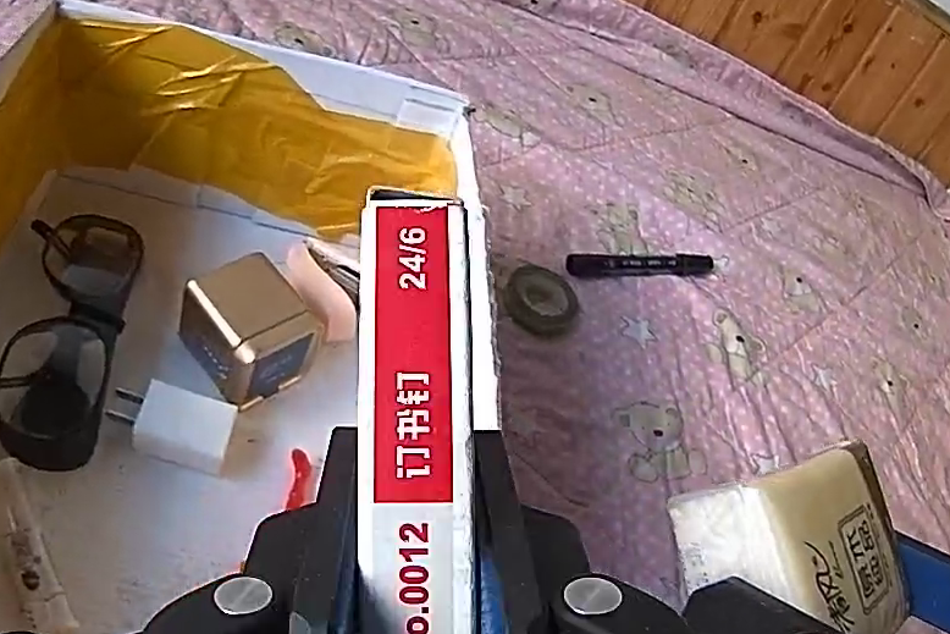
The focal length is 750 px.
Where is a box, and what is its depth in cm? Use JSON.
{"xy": [416, 423], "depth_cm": 9.3}
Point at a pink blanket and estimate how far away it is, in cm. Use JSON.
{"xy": [743, 363], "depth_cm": 49.2}
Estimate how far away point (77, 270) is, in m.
0.36
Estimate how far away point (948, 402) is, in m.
0.55
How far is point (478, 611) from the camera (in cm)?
8.9
